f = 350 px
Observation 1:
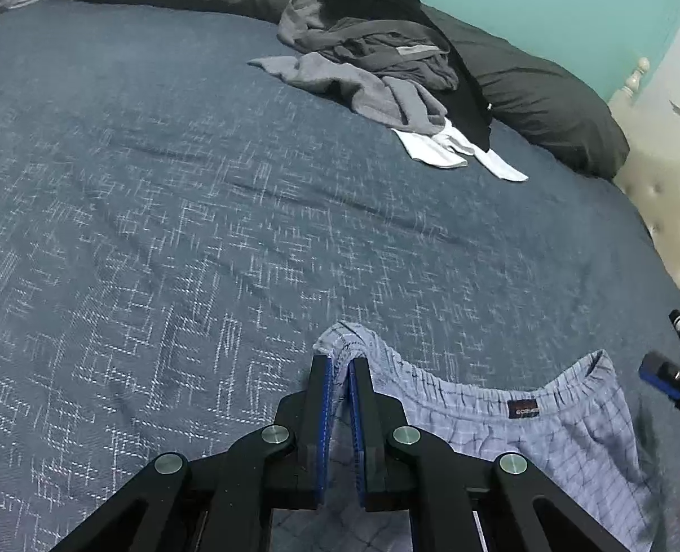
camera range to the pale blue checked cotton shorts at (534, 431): 19.8 cm
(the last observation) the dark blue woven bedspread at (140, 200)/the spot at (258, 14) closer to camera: The dark blue woven bedspread at (140, 200)
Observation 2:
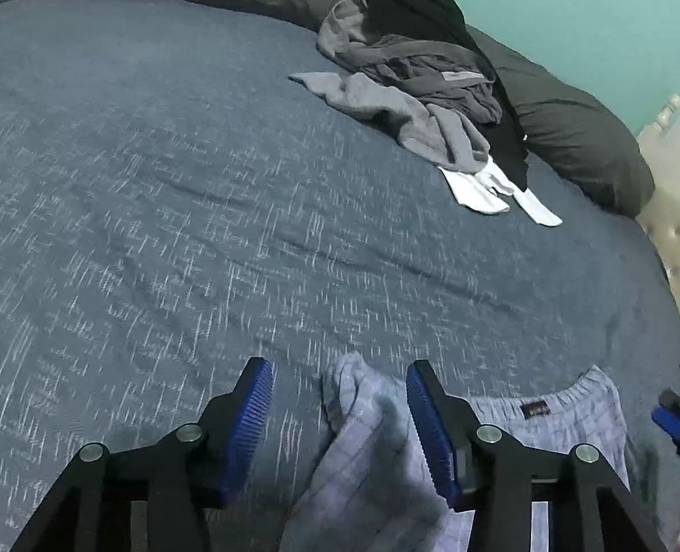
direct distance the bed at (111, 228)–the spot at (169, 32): 41.2 cm
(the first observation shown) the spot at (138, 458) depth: 11.3 cm
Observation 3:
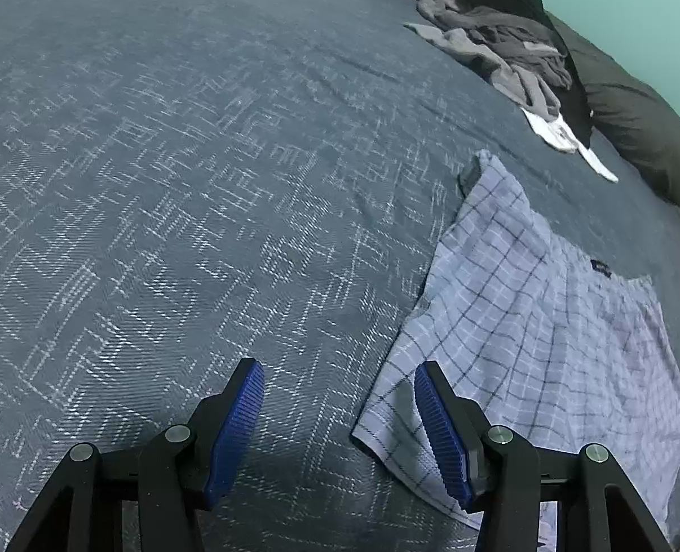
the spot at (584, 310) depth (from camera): 20.6 cm
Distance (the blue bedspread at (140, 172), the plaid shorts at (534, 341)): 22.3 cm
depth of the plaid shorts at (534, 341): 17.1 cm
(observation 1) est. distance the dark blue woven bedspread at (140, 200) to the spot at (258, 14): 63.3 cm
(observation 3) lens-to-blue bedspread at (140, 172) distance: 13.7 cm
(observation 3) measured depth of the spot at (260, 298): 13.9 cm
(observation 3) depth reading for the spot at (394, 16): 46.8 cm
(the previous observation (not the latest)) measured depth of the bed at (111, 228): 16.7 cm
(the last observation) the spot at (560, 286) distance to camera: 20.3 cm
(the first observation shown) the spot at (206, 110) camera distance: 29.5 cm
